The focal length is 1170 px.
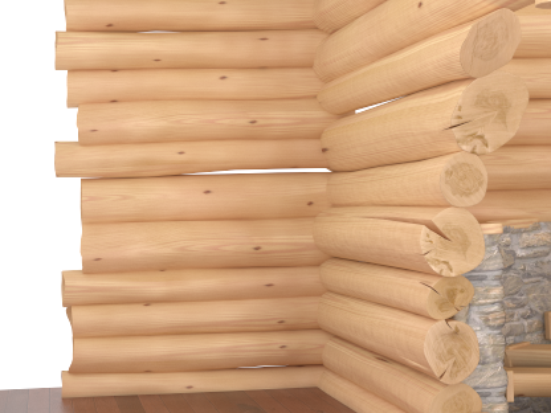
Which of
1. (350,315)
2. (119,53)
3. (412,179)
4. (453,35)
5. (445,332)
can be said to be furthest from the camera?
(119,53)

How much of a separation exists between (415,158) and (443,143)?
756mm

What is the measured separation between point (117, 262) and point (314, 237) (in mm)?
1793

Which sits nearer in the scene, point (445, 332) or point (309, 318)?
point (445, 332)

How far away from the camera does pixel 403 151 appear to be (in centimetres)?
865

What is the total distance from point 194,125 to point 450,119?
3.57 meters

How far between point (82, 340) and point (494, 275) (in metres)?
4.11

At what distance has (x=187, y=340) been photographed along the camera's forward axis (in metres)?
10.6

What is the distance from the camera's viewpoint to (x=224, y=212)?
422 inches

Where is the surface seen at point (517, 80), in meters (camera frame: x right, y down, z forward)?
(1.49, -0.79, 7.44)

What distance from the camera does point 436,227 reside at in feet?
25.7

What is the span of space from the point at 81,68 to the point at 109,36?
379 millimetres

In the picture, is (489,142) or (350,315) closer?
(489,142)

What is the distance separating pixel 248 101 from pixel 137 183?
49.8 inches

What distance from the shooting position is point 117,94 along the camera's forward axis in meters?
10.5

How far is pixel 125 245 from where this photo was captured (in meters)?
10.4

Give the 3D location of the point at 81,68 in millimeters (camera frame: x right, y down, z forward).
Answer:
(-1740, -1243, 10424)

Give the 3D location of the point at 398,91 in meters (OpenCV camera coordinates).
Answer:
(0.89, -0.84, 8.72)

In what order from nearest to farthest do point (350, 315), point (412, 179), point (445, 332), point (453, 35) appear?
point (453, 35) < point (445, 332) < point (412, 179) < point (350, 315)

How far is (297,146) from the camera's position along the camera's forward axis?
427 inches

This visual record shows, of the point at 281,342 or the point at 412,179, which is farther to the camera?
the point at 281,342

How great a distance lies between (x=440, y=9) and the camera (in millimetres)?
7455

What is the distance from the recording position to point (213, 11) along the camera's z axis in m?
10.6
